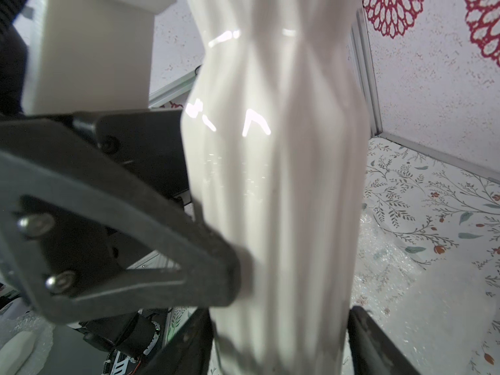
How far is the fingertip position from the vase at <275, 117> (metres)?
0.080
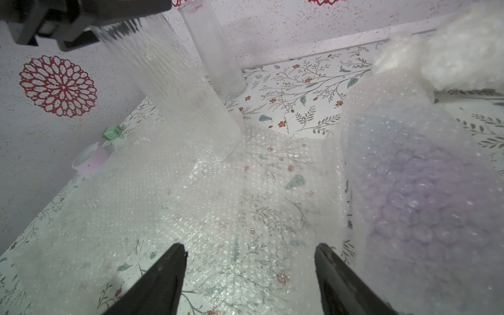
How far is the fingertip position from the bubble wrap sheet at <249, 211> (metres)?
0.169
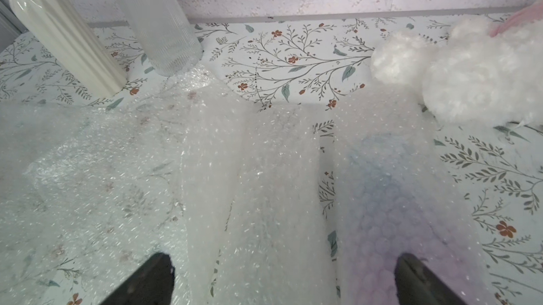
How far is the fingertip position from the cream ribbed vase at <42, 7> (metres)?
0.418
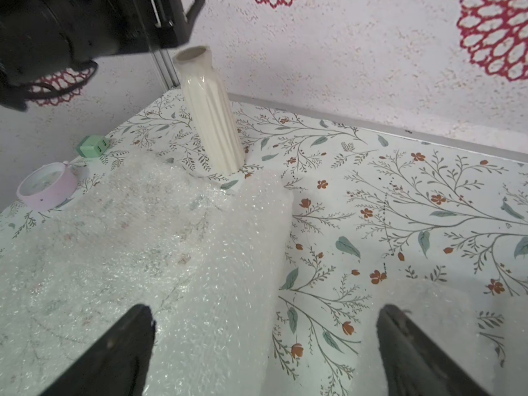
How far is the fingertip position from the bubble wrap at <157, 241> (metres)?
0.335
